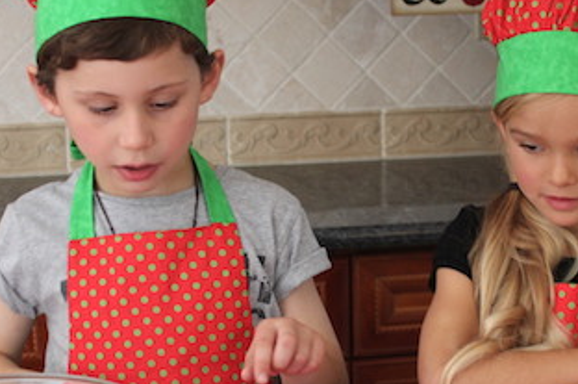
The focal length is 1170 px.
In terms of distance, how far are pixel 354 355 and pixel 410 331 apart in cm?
12

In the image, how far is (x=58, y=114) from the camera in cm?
147

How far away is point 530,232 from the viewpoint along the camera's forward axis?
1.56m

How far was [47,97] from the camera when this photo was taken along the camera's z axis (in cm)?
147

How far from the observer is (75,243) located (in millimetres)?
1534

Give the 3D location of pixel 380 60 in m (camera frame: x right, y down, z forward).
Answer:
(0.22, -0.32, 2.82)

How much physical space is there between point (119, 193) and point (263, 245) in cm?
21

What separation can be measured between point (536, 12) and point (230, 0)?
1439 mm

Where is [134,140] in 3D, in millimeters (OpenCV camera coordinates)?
(-175, -59, 1346)

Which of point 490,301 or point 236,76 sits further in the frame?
point 236,76

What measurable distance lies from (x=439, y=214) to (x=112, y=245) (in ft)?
3.11

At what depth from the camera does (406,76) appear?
2829 millimetres

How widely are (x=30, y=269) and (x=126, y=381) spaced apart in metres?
0.20

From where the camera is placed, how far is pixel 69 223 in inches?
62.1

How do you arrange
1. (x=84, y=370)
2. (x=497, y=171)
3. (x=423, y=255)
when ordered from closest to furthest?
(x=84, y=370) < (x=423, y=255) < (x=497, y=171)

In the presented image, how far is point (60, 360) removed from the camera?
159 centimetres

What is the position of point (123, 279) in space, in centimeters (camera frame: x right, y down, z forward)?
(-21, 11, 152)

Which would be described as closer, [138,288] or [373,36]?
[138,288]

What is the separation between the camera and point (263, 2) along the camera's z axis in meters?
2.75

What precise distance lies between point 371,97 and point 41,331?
1010mm

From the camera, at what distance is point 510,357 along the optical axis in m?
1.38

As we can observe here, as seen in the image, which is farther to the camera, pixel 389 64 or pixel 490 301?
pixel 389 64

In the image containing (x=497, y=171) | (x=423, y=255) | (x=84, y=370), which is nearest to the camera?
(x=84, y=370)
